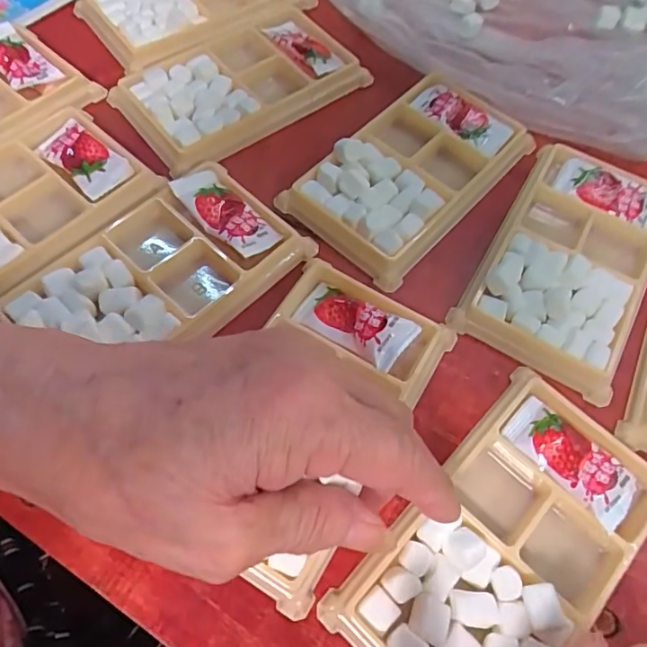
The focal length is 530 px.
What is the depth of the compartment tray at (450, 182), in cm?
29.5
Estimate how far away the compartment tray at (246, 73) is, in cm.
31.7
